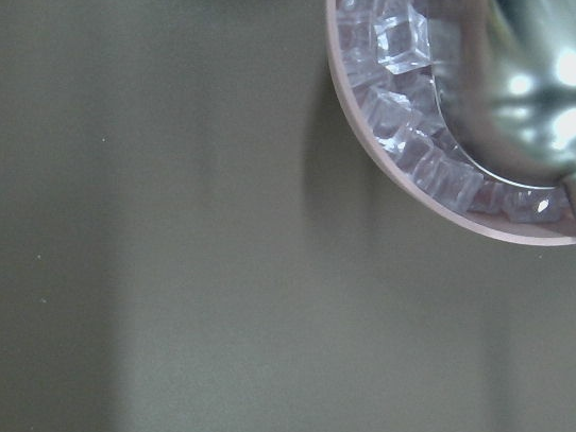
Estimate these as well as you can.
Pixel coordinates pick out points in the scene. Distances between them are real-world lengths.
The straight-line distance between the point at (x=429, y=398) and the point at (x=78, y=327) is 22 cm.
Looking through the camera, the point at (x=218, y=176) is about 29 cm away.
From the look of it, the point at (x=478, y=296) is 31 cm from the camera.
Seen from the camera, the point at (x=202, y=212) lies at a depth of 29 cm.
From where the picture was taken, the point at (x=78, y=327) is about 28 cm away.
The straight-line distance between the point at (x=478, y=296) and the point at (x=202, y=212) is 18 cm.
